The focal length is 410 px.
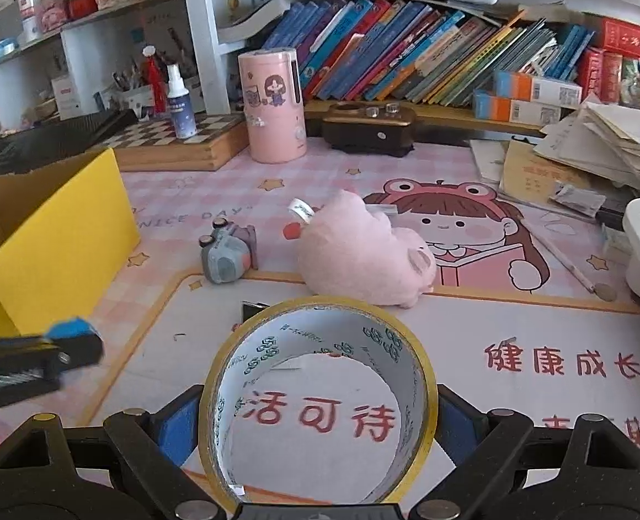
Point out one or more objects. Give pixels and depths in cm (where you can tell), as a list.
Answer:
- chessboard [172, 139]: 59.1 cm
- pink cylinder [274, 106]: 53.2 cm
- dark box [368, 128]: 56.0 cm
- yellow tape roll [318, 357]
- pink plush toy [365, 258]: 29.3 cm
- yellow box [17, 258]: 25.2 cm

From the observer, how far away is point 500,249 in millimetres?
378

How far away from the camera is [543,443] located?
0.248 ft

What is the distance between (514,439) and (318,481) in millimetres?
171

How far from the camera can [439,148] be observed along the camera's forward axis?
0.592 metres

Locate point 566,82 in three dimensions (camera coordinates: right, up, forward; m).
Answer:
(0.390, 0.290, 0.527)

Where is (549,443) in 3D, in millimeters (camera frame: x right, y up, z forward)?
(52, -40, 75)

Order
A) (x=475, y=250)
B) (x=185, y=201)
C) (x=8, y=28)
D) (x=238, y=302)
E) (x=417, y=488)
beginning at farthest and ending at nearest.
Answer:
1. (x=8, y=28)
2. (x=185, y=201)
3. (x=475, y=250)
4. (x=238, y=302)
5. (x=417, y=488)

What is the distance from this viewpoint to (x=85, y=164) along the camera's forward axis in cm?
39.1

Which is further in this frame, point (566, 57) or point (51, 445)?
point (566, 57)

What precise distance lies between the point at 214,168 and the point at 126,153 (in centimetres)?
17.1

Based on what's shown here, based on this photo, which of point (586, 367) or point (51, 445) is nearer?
point (51, 445)

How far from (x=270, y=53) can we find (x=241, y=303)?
1.146 ft

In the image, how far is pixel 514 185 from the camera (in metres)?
0.472

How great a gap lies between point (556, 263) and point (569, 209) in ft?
0.394

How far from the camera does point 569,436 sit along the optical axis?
74mm

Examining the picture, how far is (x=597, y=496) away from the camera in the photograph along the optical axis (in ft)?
0.159

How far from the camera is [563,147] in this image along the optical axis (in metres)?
0.503
